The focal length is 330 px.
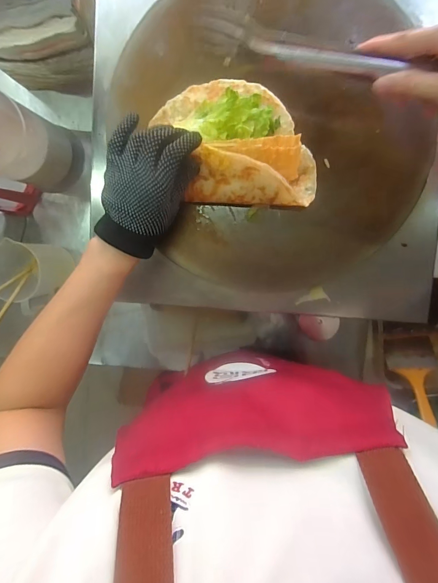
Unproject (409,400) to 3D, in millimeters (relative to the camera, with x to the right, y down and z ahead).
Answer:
(332, 188, 586)

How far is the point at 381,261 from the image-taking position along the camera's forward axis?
43.3cm

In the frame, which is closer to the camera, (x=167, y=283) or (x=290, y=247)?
(x=290, y=247)

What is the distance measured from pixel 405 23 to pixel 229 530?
0.517 meters

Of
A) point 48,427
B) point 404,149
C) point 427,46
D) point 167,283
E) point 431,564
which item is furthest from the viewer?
point 167,283

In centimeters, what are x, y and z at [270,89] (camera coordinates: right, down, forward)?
(6.1, -24.2, 37.9)

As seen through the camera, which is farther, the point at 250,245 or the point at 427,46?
the point at 250,245

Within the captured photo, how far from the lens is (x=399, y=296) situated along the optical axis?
1.411 ft

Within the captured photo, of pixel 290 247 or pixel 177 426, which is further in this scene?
pixel 290 247

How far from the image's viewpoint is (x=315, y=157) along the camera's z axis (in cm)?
38.8

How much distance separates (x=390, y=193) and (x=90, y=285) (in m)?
0.351

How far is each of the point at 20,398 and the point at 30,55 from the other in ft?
1.579

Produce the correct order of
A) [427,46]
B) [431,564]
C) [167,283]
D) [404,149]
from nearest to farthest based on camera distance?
1. [431,564]
2. [427,46]
3. [404,149]
4. [167,283]

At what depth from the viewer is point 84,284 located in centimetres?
33.6

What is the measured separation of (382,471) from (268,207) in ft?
0.937

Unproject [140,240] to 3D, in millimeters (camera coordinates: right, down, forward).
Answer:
(-84, -57, 356)

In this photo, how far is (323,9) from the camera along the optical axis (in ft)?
1.203

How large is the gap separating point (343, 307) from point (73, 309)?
32.6 cm

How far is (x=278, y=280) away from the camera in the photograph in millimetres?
412

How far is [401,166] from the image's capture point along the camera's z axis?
374mm

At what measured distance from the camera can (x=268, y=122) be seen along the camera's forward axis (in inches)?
14.15

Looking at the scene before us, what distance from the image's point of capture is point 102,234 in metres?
0.343

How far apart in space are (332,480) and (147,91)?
1.428 ft
